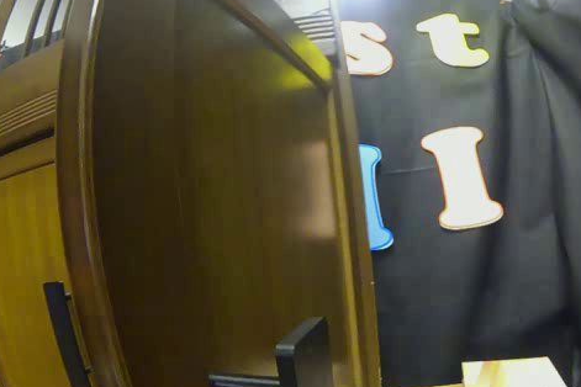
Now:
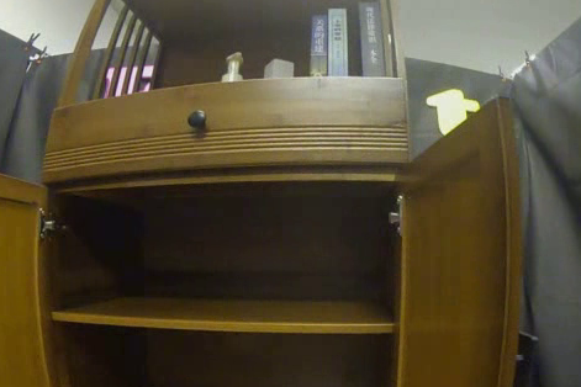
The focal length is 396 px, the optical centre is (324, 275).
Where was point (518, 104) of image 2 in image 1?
[521, 22]
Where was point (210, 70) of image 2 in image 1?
hidden
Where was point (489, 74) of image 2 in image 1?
out of view
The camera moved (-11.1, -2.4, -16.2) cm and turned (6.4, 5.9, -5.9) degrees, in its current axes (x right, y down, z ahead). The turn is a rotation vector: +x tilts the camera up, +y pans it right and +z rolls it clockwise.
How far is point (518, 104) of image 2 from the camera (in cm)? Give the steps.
In image 1: (521, 22)
Lens distortion: too large to triangulate
Estimated depth ≈ 125.4 cm
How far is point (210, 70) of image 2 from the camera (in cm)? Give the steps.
In image 1: hidden, so can't triangulate
Estimated depth ≈ 85.0 cm
